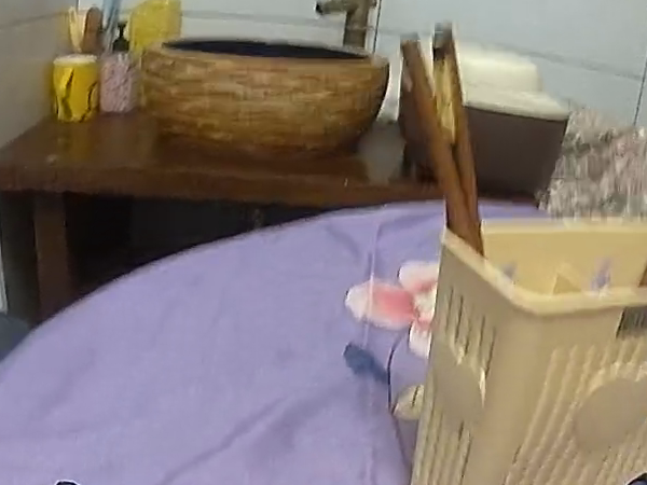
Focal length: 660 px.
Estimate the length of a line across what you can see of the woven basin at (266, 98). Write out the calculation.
Real size ≈ 35.9 cm
Opposite edges: (136, 94), (380, 109)
Apparent size = √((380 - 136)² + (109 - 94)²) = 244 px
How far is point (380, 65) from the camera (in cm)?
90.9
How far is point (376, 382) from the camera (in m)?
0.429
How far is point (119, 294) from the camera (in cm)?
49.2
